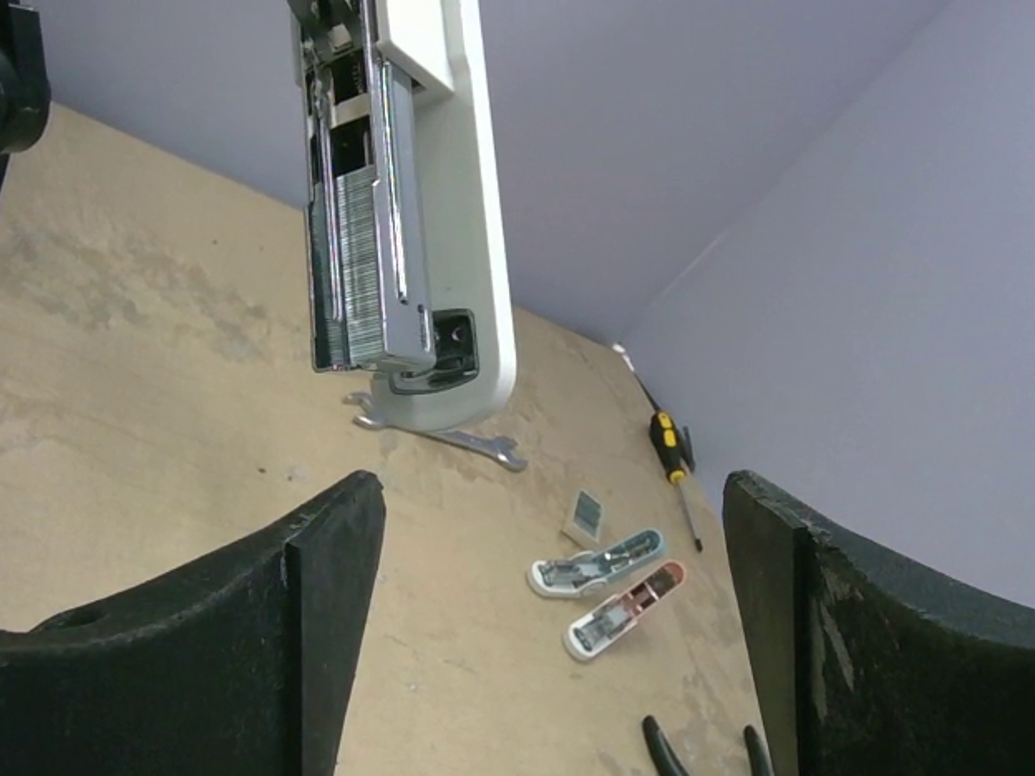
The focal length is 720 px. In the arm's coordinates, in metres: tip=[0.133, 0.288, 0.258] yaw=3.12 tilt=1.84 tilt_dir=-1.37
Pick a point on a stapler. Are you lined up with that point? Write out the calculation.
Stapler: at (408, 269)
Where the gripper would land if lowered straight down: below the picture
Offset right in the picture ≈ -0.049 m
Offset up in the picture ≈ -0.004 m
Picture right, in the arm's axes = (cos(yaw), sin(yaw)) = (cos(3.12), sin(3.12)) = (-1.000, 0.022)
Picture up, in the arm's axes = (-sin(yaw), cos(yaw)) = (-0.022, -1.000)
Move = offset right × picture right + offset up × picture up = -0.049 × (-1.000, 0.022) + (-0.004) × (-0.022, -1.000) = (0.049, 0.003) m
Goal = tip + move = (0.133, 0.288) + (0.049, 0.003) = (0.182, 0.291) m
Length of the move = √(0.049² + 0.003²) = 0.049 m
Lined up (within 0.02 m)? 0.049 ≥ 0.02, so no
